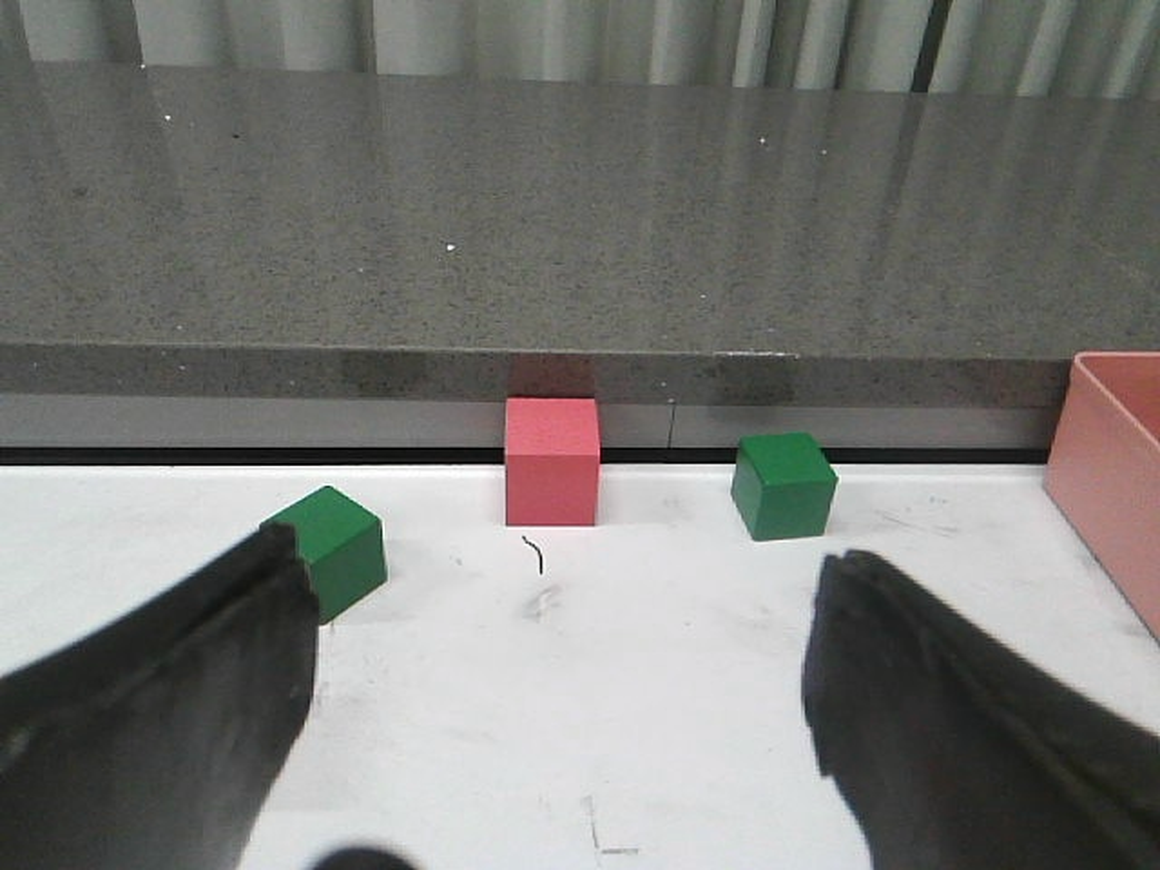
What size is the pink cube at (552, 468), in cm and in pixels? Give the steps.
True span ≈ 8.1 cm
Endpoints: (552, 399), (552, 524)
Span in the image = 524 - 399 = 125 px
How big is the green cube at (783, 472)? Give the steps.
True span ≈ 6.7 cm
Endpoints: (783, 434), (783, 537)
Span in the image = 537 - 434 = 103 px
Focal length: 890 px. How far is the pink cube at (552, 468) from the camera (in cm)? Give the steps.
Distance = focal length * true span / span in the image = 890 * 8.1 / 125 = 57.7 cm
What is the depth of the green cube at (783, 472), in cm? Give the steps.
Distance = focal length * true span / span in the image = 890 * 6.7 / 103 = 57.9 cm
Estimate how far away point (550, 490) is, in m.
0.558
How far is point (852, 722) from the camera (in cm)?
10.2
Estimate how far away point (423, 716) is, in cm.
45.7
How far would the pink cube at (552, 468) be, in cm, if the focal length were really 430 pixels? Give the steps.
Distance = focal length * true span / span in the image = 430 * 8.1 / 125 = 27.9 cm
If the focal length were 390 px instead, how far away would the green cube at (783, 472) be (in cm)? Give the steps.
Distance = focal length * true span / span in the image = 390 * 6.7 / 103 = 25.4 cm
